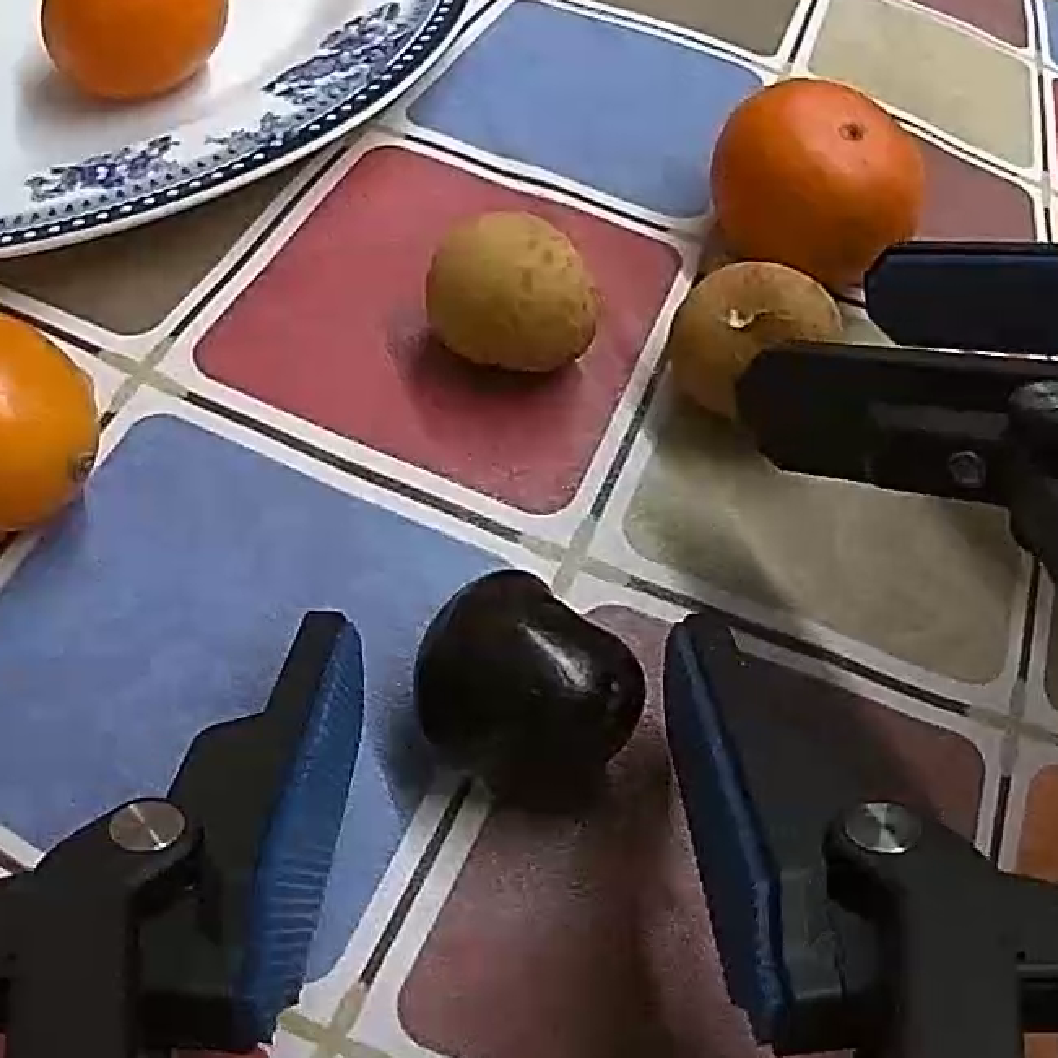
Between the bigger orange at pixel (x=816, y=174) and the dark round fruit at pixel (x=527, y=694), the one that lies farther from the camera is the bigger orange.
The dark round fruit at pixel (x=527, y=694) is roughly 2.7 cm across.
